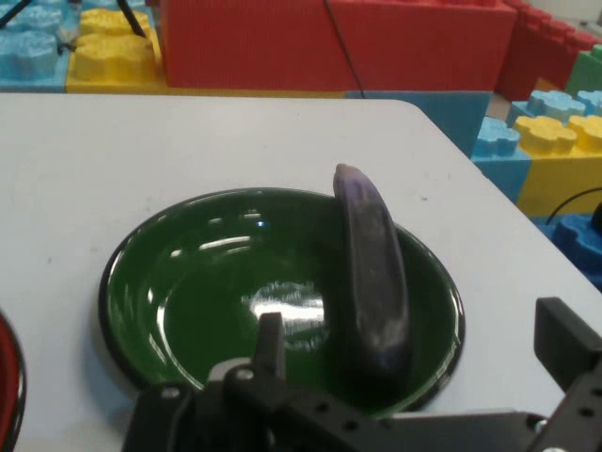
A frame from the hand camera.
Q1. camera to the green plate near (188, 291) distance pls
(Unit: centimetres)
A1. 37.7 cm

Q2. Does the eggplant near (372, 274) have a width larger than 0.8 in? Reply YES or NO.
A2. YES

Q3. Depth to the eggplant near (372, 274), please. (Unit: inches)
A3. 13.9 in

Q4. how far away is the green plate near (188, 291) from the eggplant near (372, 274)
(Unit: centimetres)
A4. 12.2 cm

